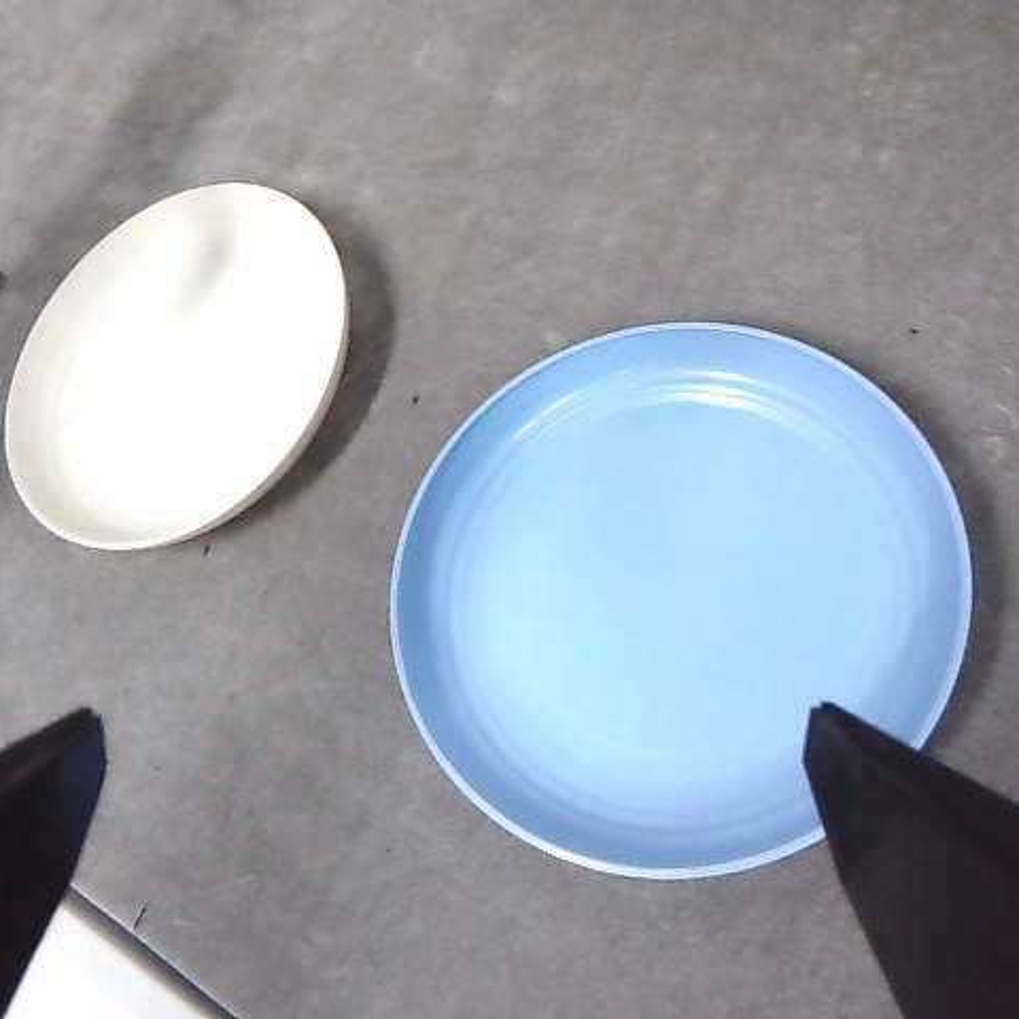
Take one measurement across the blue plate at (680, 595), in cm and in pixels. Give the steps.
Actual size ≈ 19.8 cm
Edges: (463, 791), (895, 402)
Size in the image = √((895 − 463)² + (791 − 402)²) = 581 px
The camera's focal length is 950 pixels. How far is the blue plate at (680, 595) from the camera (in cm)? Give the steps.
Depth = focal length × actual size ÷ size in the image = 950 × 19.8 ÷ 581 = 32.4 cm
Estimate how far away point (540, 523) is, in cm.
37.7
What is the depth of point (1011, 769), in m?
0.29
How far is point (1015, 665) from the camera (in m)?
0.30
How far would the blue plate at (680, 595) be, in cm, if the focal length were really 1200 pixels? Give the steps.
Depth = focal length × actual size ÷ size in the image = 1200 × 19.8 ÷ 581 = 40.9 cm
